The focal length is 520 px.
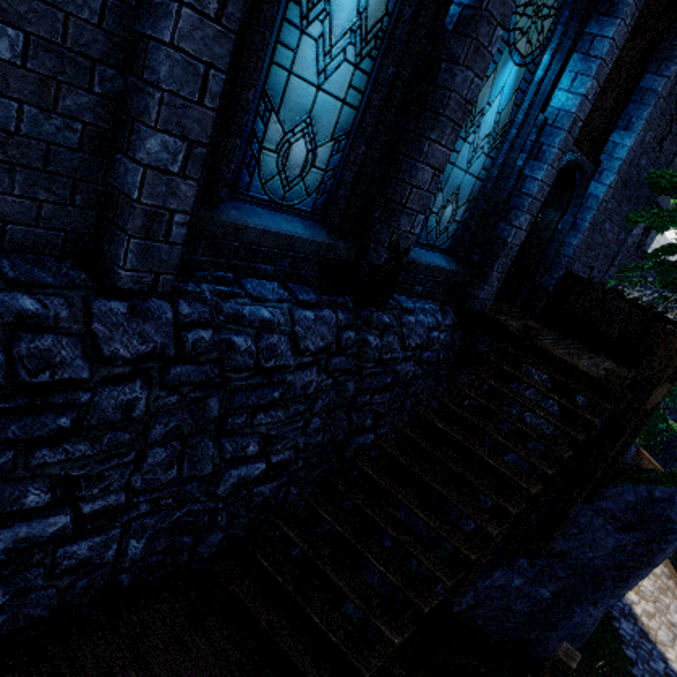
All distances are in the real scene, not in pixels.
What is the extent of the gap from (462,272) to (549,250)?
3.31 metres

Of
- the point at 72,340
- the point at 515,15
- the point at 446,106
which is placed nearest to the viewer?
the point at 72,340

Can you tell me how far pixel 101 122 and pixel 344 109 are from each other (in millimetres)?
2360

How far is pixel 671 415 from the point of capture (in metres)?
28.6

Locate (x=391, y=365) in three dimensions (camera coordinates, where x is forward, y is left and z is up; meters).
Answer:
(6.89, -0.72, -0.39)

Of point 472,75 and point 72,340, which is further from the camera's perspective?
point 472,75

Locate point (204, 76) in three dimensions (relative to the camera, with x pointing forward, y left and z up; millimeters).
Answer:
(3680, 862, 1690)

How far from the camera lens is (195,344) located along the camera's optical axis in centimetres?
453

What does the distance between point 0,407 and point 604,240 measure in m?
13.3

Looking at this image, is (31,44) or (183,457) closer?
(31,44)

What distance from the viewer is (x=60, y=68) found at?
138 inches

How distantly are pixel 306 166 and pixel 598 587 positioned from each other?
36.8 ft

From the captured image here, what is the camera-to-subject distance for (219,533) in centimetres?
548

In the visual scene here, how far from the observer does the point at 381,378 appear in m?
6.81

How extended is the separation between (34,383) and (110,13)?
2388mm

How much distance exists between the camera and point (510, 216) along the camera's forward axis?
8161 mm

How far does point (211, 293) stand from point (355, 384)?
93.6 inches

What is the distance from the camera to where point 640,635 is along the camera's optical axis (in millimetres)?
14839

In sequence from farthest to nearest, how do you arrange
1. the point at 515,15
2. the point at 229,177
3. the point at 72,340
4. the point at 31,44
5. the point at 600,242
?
the point at 600,242 → the point at 515,15 → the point at 229,177 → the point at 72,340 → the point at 31,44

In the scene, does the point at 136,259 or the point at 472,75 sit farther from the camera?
the point at 472,75

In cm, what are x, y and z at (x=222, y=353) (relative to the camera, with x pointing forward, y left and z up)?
(479, 104, -17)

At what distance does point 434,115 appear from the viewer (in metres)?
5.65

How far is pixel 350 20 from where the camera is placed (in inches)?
192
